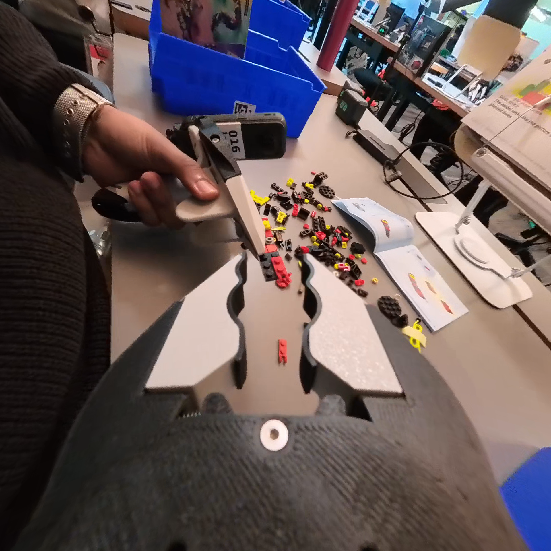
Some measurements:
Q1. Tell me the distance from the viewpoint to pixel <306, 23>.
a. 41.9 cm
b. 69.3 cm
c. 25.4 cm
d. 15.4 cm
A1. b

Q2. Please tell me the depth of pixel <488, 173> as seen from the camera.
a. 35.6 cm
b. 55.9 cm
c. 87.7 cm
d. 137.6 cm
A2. a

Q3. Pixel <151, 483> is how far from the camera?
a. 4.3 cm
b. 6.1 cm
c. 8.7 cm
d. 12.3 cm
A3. a

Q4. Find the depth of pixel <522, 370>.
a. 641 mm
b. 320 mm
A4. b

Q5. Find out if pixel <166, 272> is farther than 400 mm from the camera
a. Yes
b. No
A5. b

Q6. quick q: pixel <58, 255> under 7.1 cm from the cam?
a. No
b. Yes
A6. a

